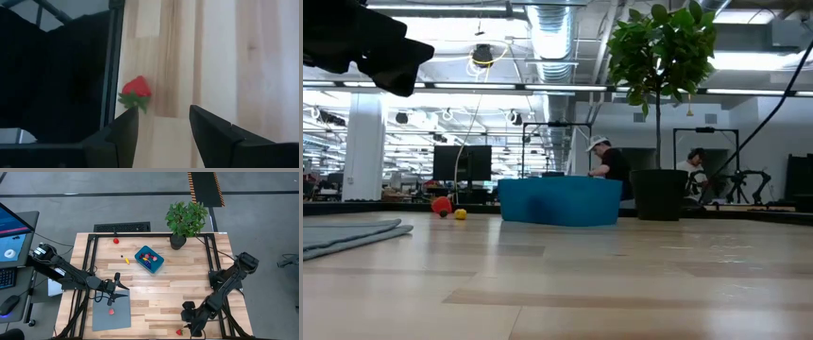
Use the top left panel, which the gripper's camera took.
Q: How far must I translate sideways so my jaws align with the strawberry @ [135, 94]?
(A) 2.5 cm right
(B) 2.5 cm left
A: B
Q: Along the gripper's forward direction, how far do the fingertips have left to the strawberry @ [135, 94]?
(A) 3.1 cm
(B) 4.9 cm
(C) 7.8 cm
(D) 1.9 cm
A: B
